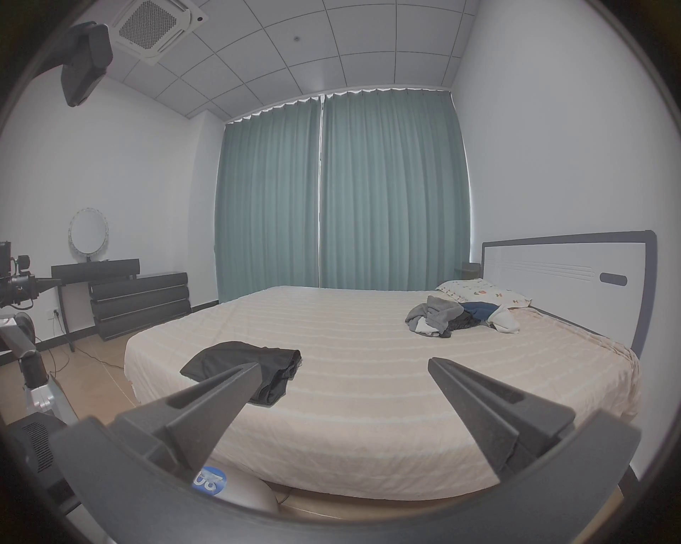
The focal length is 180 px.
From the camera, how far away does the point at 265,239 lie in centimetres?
221.4

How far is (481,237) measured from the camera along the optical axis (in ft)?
4.947

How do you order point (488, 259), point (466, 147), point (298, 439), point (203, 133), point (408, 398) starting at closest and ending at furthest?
point (298, 439) → point (408, 398) → point (488, 259) → point (466, 147) → point (203, 133)

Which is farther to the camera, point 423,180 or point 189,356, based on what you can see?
point 423,180

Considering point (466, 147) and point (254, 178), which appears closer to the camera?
point (466, 147)

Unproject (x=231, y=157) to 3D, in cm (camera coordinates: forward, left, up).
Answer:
(219.6, 161.0, 169.6)

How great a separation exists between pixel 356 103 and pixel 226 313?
104.25 inches

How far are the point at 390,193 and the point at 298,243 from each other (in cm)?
118.8

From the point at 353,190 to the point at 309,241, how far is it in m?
0.755

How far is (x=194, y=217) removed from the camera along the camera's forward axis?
1981 mm

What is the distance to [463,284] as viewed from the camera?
1.281 meters

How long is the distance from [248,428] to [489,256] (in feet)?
6.139

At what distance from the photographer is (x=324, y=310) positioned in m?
1.056

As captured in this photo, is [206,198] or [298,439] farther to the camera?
[206,198]

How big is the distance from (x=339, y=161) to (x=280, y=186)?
77.7 cm

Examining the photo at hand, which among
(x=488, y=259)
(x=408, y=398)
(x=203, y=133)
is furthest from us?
(x=203, y=133)

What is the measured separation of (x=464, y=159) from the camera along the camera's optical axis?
64.21 inches

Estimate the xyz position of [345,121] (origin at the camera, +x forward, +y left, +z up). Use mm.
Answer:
(1854, -64, 1834)

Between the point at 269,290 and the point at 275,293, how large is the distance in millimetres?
193

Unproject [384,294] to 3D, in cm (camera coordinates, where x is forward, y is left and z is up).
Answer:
(151.9, -37.2, -18.4)

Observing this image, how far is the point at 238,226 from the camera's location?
226.5 cm

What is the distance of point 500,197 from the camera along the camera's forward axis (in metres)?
1.138

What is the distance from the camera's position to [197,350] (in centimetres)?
50.6
